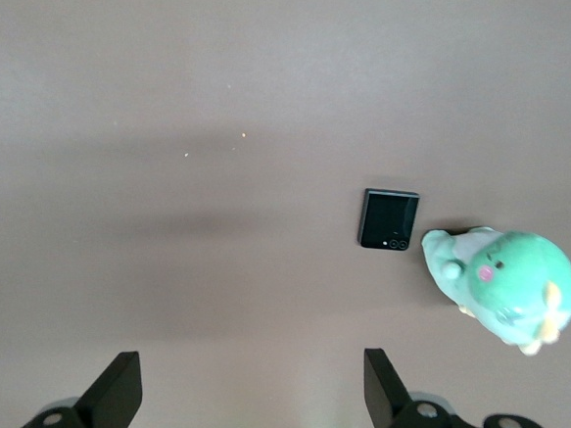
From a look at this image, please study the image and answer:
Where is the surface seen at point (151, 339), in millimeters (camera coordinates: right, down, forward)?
(-207, 193, 576)

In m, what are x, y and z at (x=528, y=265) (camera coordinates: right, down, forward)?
(0.245, 0.053, 0.384)

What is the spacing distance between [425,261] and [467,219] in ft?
0.272

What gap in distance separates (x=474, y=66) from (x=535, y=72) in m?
0.079

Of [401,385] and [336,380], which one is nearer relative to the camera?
[401,385]

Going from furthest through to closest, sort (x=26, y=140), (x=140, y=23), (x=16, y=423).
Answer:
(x=16, y=423) > (x=26, y=140) > (x=140, y=23)

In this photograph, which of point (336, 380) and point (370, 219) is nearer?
point (370, 219)

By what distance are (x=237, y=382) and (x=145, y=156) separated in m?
0.381

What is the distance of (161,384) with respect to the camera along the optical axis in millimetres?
601

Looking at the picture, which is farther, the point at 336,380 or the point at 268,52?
the point at 336,380

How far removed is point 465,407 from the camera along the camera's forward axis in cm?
63.6

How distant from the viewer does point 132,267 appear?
54.1cm

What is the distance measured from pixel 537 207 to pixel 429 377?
31.1cm

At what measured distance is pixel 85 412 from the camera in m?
0.111

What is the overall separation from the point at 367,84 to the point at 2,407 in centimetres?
75.1

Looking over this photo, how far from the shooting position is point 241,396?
61.3cm

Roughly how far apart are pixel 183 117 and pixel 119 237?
193mm

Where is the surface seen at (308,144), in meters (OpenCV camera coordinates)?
(0.029, -0.091, 0.499)

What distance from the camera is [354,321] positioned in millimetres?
580

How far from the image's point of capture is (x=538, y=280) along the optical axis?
379mm

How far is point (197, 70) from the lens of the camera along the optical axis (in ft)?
1.533

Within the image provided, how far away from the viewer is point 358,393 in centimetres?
62.0

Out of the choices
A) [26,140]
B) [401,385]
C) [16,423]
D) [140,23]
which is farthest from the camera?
[16,423]
